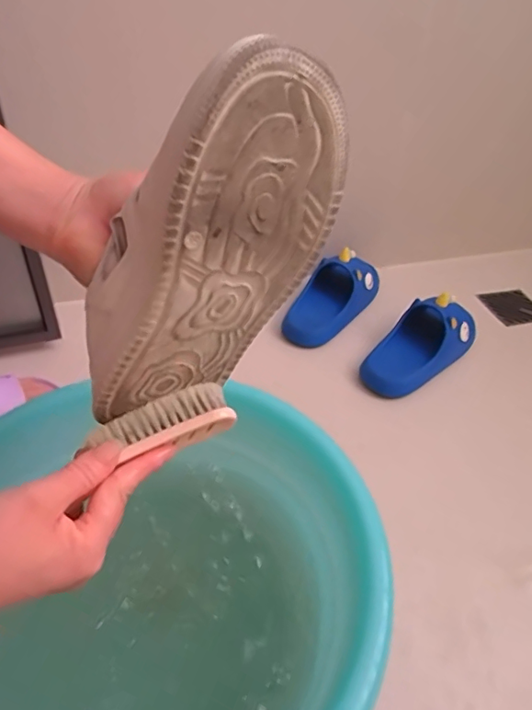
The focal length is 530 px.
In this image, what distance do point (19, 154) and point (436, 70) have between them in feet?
3.44

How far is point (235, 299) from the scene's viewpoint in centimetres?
32.0

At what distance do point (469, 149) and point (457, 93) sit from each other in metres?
0.16

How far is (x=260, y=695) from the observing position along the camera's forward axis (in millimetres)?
395

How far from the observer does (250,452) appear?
539mm

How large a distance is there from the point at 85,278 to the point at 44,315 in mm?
434

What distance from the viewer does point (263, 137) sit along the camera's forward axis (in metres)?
0.26

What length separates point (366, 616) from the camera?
0.36m

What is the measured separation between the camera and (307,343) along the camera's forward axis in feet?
2.64

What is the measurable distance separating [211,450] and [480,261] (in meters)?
0.70

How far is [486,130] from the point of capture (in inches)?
48.41

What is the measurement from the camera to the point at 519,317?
0.91m

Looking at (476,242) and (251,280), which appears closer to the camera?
(251,280)

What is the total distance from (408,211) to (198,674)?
1.29m

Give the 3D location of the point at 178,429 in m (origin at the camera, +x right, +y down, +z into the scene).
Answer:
(-0.057, 0.048, 0.344)

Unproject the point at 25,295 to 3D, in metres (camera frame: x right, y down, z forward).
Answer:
(-0.328, -0.081, 0.715)

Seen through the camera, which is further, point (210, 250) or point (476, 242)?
point (476, 242)

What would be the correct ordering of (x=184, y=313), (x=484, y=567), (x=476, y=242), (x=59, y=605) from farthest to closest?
(x=476, y=242) > (x=484, y=567) > (x=59, y=605) > (x=184, y=313)

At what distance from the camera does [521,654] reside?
0.50 m

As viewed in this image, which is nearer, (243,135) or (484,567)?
(243,135)

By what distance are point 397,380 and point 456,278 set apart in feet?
1.16

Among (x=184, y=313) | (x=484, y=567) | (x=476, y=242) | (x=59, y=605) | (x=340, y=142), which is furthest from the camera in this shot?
(x=476, y=242)

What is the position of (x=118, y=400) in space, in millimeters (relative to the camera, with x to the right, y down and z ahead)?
(-94, 29, 334)
